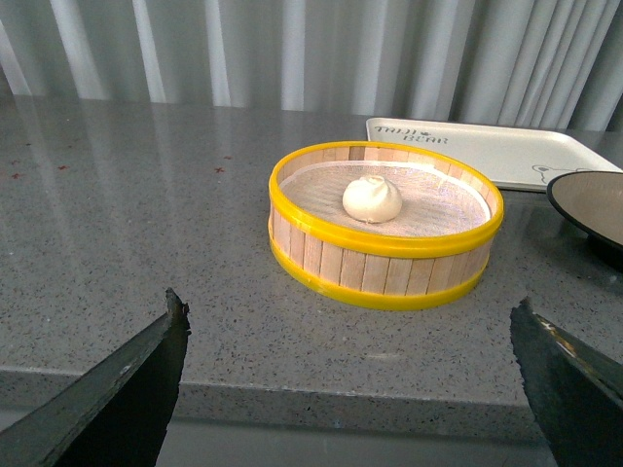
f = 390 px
What's the distance from the claw tips to the basket seen at (370, 268)? [mm] 195mm.
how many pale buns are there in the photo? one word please one
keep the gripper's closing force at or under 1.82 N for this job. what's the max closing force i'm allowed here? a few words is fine 1.82 N at most
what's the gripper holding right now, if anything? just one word nothing
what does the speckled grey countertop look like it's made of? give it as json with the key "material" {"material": "stone"}
